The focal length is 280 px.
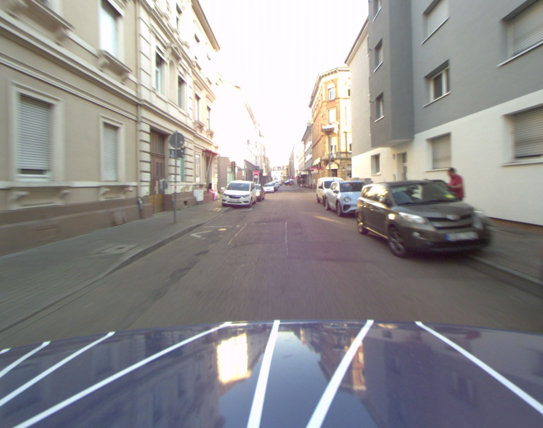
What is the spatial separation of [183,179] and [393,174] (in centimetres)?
1188

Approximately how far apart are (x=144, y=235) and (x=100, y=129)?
3769mm

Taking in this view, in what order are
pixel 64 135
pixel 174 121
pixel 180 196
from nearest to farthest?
pixel 64 135 < pixel 174 121 < pixel 180 196

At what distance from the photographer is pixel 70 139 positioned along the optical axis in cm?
750

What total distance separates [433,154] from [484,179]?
135 inches

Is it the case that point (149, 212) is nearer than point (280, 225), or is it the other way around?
point (280, 225)

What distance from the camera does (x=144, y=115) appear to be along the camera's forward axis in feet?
36.1

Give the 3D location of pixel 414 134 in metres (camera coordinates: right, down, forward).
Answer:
(6.46, -3.60, 11.89)

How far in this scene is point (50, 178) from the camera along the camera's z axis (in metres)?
7.05

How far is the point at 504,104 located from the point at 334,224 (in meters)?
6.17

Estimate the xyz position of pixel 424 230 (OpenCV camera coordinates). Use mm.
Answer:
(2753, 286, 4916)

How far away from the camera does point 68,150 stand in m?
7.46

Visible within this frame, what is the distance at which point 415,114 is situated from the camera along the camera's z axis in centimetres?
1175

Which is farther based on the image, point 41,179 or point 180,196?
point 180,196

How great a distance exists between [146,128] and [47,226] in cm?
584

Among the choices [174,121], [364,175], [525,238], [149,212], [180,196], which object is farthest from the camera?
[364,175]

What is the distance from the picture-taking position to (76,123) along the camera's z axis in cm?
770

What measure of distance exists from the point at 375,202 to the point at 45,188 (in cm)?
798

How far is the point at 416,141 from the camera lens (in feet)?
39.0

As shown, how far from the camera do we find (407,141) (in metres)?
12.0

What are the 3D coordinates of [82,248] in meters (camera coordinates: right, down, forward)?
(-4.57, 0.82, 6.98)

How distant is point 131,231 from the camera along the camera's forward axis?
9171mm

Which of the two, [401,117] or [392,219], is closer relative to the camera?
[392,219]
